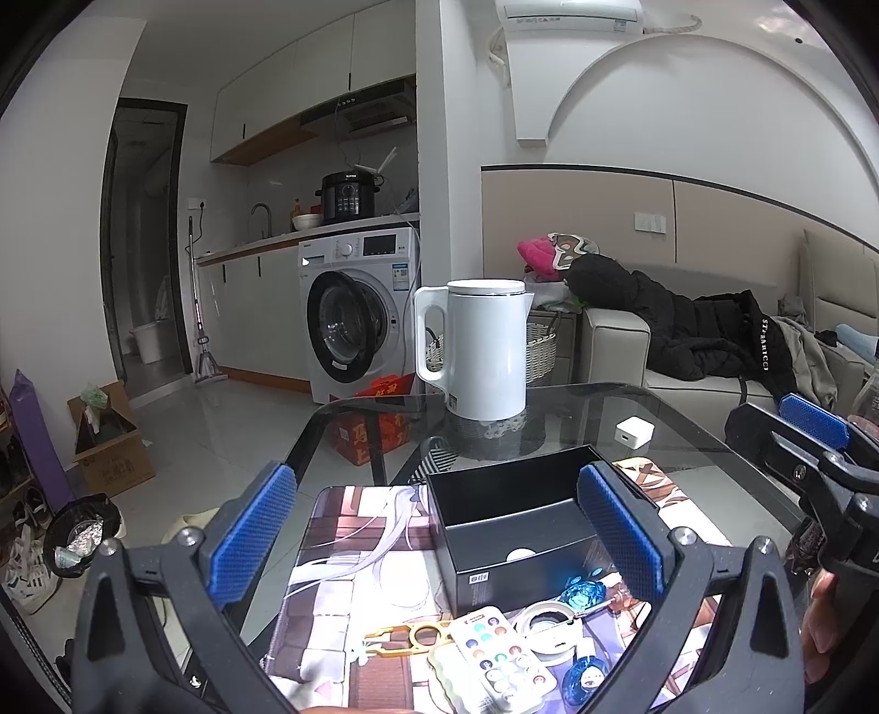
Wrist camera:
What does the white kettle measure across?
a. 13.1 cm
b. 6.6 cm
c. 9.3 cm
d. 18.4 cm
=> d
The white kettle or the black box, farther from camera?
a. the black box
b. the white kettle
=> b
